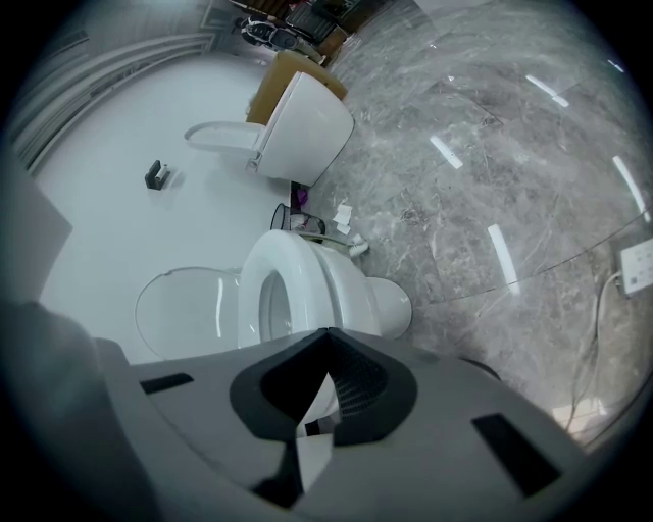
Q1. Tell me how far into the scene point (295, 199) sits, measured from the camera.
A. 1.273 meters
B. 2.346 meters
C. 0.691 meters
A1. A

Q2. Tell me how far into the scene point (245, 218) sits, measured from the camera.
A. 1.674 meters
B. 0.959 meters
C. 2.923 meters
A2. B

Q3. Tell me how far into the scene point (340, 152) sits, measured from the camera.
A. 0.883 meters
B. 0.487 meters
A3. A

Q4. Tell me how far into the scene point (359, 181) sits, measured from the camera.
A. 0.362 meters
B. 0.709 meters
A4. B

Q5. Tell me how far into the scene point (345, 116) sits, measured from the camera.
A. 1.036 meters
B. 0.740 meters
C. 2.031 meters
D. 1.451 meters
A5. B

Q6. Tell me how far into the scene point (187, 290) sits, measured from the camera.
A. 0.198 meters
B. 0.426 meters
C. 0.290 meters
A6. B

